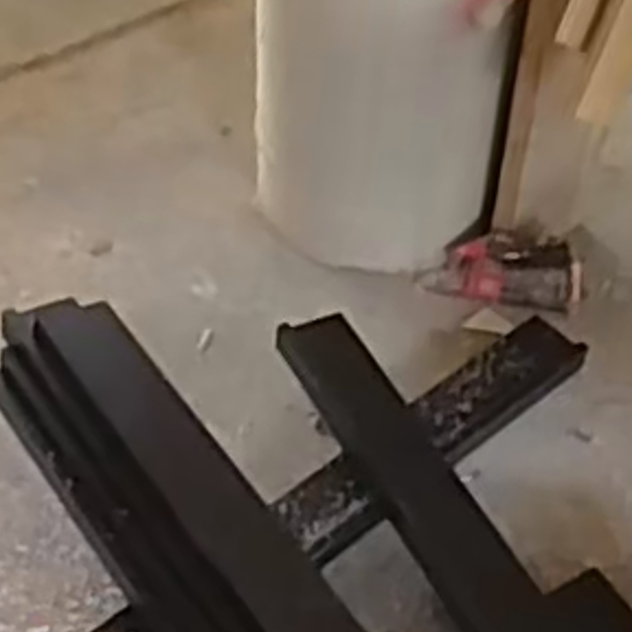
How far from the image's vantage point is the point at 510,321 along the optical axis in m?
0.845

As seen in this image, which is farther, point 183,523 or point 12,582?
point 12,582

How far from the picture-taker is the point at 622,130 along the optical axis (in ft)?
3.244

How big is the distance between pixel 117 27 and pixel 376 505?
521 mm

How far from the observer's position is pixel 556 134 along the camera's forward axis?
84.6 centimetres

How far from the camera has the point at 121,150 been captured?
0.951m

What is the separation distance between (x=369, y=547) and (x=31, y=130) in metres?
0.434

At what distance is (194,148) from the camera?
0.954 metres

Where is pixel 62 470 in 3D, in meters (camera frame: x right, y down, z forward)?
(-0.136, 0.083, 0.702)

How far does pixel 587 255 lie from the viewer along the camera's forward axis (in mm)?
888

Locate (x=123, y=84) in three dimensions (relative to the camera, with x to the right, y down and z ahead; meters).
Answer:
(-0.149, -0.180, 1.010)

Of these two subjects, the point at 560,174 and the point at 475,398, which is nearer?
the point at 475,398

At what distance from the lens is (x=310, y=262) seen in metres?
0.877

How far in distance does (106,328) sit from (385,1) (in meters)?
0.240

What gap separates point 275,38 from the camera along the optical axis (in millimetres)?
803

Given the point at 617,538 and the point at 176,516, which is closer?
the point at 176,516

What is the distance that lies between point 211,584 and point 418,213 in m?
0.320

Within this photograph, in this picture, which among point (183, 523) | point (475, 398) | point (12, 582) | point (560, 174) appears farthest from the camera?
point (560, 174)

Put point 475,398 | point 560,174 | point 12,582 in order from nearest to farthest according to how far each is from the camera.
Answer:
point 12,582 < point 475,398 < point 560,174

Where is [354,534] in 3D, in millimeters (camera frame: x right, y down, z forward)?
(21, 121, 715)

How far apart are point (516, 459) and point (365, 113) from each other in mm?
228

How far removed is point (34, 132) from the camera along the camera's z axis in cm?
96.0

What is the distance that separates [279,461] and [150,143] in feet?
1.004
